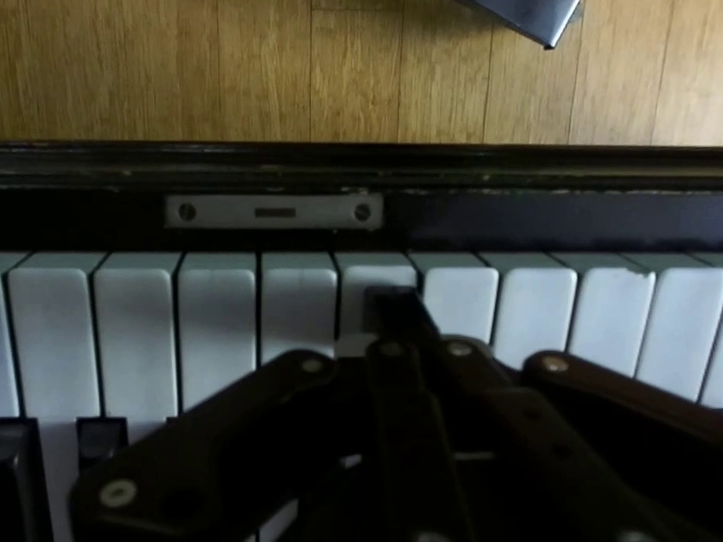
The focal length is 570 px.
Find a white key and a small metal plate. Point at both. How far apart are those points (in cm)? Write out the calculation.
White key: pixel (215, 274), depth ≈ 16.3 cm
Small metal plate: pixel (194, 211), depth ≈ 17.8 cm
Difference in the image plane ≈ 2.1 cm
Depth difference = 17.8 − 16.3 = 1.5 cm
Total distance = √(difference in the image plane² + depth difference²) = √(2.1² + 1.5²) = 2.6 cm
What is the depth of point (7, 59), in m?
0.818
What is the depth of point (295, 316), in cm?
16.9
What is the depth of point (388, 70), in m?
0.857
